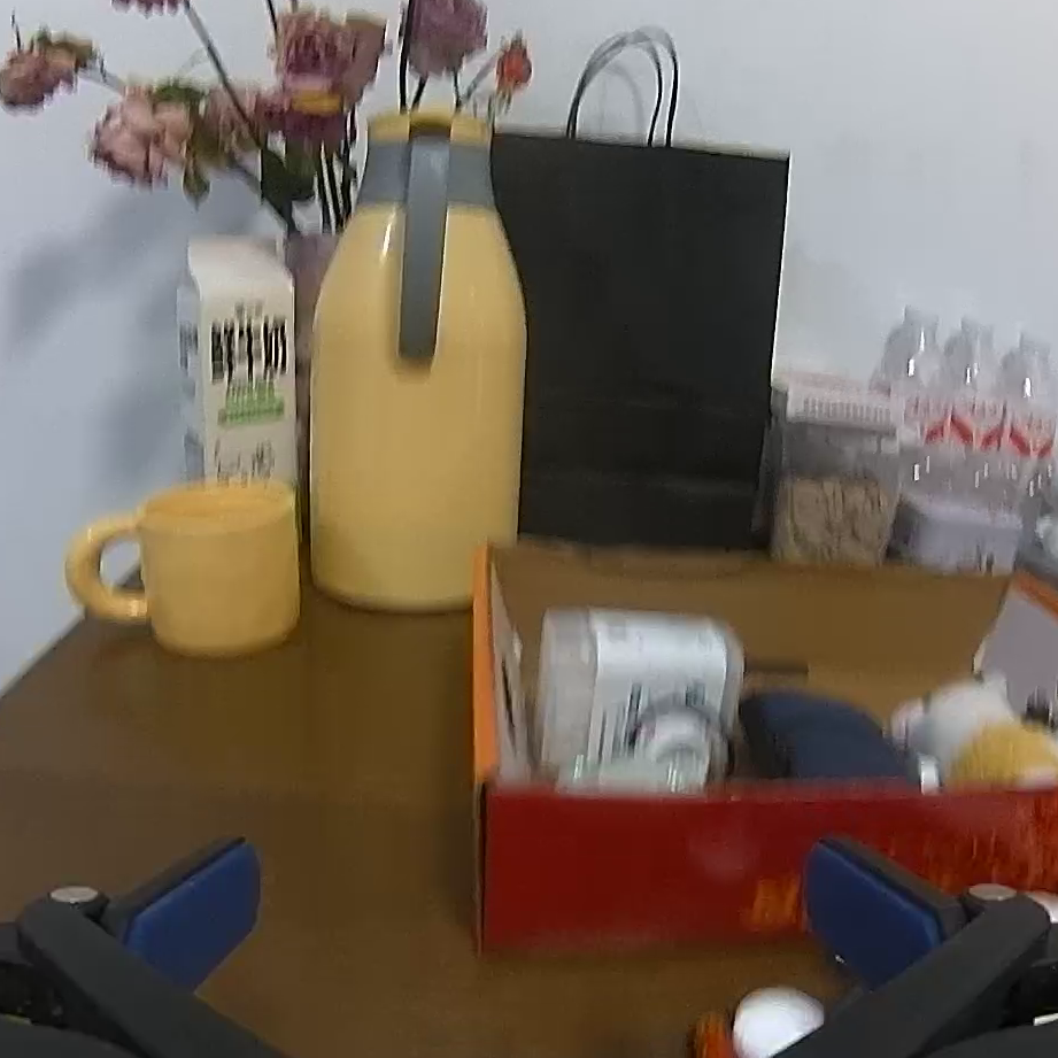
<question>If I poke the right side of the yellow mug, as seen in the image, does it move closer to the yellow jug?</question>
<answer>no</answer>
<question>To list the yellow mug after the yellow jug when naming things across the image from one edge to the other, which edge, right or left, do you begin at?</question>
<answer>right</answer>
